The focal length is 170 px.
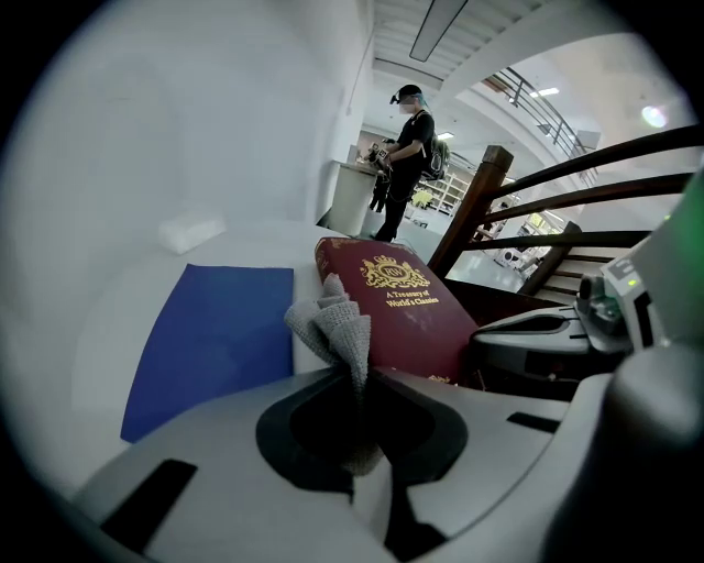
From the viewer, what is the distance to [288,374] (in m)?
0.124

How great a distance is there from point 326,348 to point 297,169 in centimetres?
107.1

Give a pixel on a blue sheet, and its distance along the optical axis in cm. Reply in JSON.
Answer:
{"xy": [215, 341], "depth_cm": 11.9}

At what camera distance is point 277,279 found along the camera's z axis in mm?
197

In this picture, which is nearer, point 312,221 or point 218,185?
point 218,185

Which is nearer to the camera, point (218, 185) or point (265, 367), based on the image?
point (265, 367)

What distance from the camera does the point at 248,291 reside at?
171 millimetres

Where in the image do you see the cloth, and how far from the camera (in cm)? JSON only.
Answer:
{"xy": [329, 322], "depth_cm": 10.7}

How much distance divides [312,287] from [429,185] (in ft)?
21.822

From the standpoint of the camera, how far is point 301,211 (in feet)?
3.769

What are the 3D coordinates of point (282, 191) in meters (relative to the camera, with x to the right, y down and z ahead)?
(-0.373, -0.479, 0.759)

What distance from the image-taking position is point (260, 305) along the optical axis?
0.537ft

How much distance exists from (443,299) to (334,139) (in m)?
1.865

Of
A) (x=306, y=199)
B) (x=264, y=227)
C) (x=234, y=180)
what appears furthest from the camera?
(x=306, y=199)

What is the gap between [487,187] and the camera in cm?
89.2

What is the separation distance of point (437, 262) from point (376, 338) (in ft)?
4.658

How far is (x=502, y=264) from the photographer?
2.870 m

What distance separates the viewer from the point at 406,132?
1077mm

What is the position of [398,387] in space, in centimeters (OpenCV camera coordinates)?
(2.2, 5.0, 7.2)
